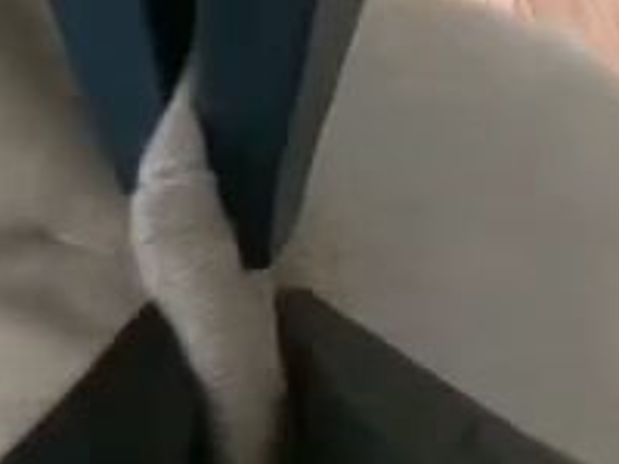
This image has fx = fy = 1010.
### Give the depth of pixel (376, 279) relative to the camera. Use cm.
12.0 cm

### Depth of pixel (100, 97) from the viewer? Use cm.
9.0 cm

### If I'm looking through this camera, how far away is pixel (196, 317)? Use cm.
8.7 cm

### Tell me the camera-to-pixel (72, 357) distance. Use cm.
11.2 cm

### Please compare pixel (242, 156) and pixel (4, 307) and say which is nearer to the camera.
pixel (242, 156)

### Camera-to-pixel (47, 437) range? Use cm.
7.0 cm

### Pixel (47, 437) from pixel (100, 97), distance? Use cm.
3.3 cm

